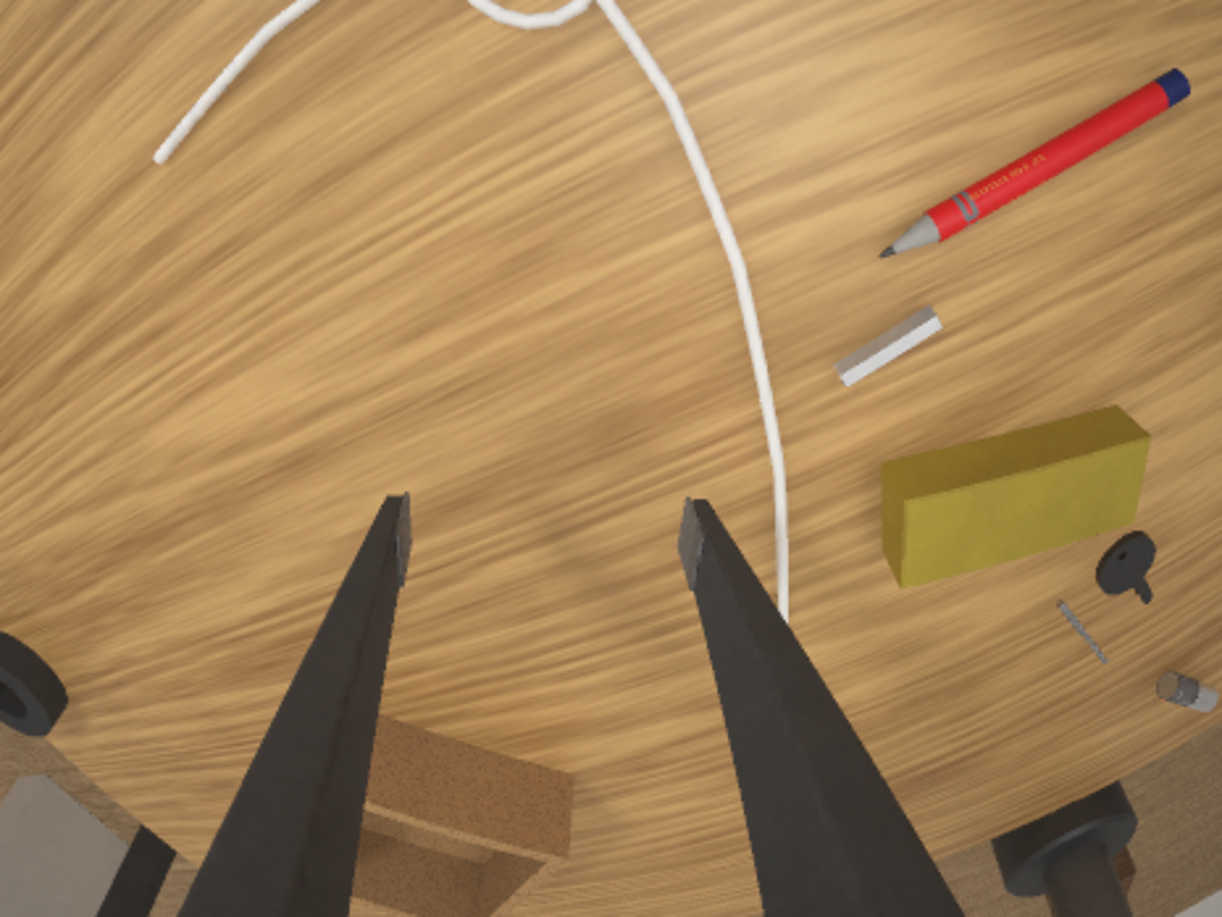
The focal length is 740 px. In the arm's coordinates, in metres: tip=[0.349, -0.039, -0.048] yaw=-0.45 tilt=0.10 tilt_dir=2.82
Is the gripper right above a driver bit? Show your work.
Driver bit: pixel (889, 345)
Where the gripper would land: (557, 428)
Error right in the image ≈ 0.089 m
Error up in the image ≈ 0.035 m
Image right, in the arm's axes = (cos(yaw), sin(yaw)) = (cos(-0.45), sin(-0.45)) = (0.900, -0.435)
Image up, in the arm's axes = (-sin(yaw), cos(yaw)) = (0.435, 0.900)
Move = error right * image right + error up * image up = 0.089 * (0.900, -0.435) + 0.035 * (0.435, 0.900) = (0.095, -0.007) m
Target = tip + move = (0.349, -0.039) + (0.095, -0.007) = (0.444, -0.046) m
Distance to move = sqrt(0.095^2 + (-0.007)^2) = 0.095 m
Lined up (within 0.02 m)? 0.095 >= 0.02, so no
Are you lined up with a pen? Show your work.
Pen: pixel (1044, 161)
Where the gripper would land: (557, 428)
Error right in the image ≈ 0.126 m
Error up in the image ≈ 0.092 m
Image right, in the arm's axes = (cos(yaw), sin(yaw)) = (cos(-0.45), sin(-0.45)) = (0.900, -0.435)
Image up, in the arm's axes = (-sin(yaw), cos(yaw)) = (0.435, 0.900)
Move = error right * image right + error up * image up = 0.126 * (0.900, -0.435) + 0.092 * (0.435, 0.900) = (0.153, 0.028) m
Target = tip + move = (0.349, -0.039) + (0.153, 0.028) = (0.502, -0.011) m
Distance to move = sqrt(0.153^2 + 0.028^2) = 0.156 m
Lined up (within 0.02 m)? 0.156 >= 0.02, so no
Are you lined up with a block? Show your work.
Block: pixel (1010, 495)
Where the gripper would land: (557, 428)
Error right in the image ≈ 0.135 m
Error up in the image ≈ -0.001 m
Image right, in the arm's axes = (cos(yaw), sin(yaw)) = (cos(-0.45), sin(-0.45)) = (0.900, -0.435)
Image up, in the arm's axes = (-sin(yaw), cos(yaw)) = (0.435, 0.900)
Move = error right * image right + error up * image up = 0.135 * (0.900, -0.435) + (-0.001) * (0.435, 0.900) = (0.121, -0.060) m
Target = tip + move = (0.349, -0.039) + (0.121, -0.060) = (0.470, -0.099) m
Distance to move = sqrt(0.121^2 + (-0.060)^2) = 0.135 m
Lined up (within 0.02 m)? 0.135 >= 0.02, so no
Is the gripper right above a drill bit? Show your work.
Drill bit: pixel (1081, 629)
Where the gripper would land: (557, 428)
Error right in the image ≈ 0.217 m
Error up in the image ≈ -0.076 m
Image right, in the arm's axes = (cos(yaw), sin(yaw)) = (cos(-0.45), sin(-0.45)) = (0.900, -0.435)
Image up, in the arm's axes = (-sin(yaw), cos(yaw)) = (0.435, 0.900)
Move = error right * image right + error up * image up = 0.217 * (0.900, -0.435) + (-0.076) * (0.435, 0.900) = (0.162, -0.163) m
Target = tip + move = (0.349, -0.039) + (0.162, -0.163) = (0.511, -0.202) m
Distance to move = sqrt(0.162^2 + (-0.163)^2) = 0.230 m
Lined up (within 0.02 m)? 0.230 >= 0.02, so no
